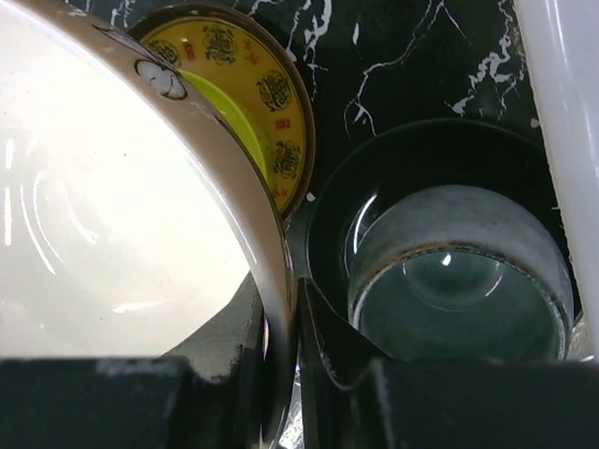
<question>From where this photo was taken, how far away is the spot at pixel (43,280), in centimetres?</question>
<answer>about 18.8 centimetres</answer>
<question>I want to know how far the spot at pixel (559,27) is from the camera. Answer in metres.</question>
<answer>about 0.100 metres</answer>
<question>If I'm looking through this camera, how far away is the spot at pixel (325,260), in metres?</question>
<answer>about 0.260 metres</answer>
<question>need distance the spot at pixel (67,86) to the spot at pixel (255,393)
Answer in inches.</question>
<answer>about 4.6 inches</answer>
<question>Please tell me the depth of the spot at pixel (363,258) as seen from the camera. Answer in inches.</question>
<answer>about 7.4 inches</answer>
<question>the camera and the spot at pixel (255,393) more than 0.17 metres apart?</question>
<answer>no</answer>
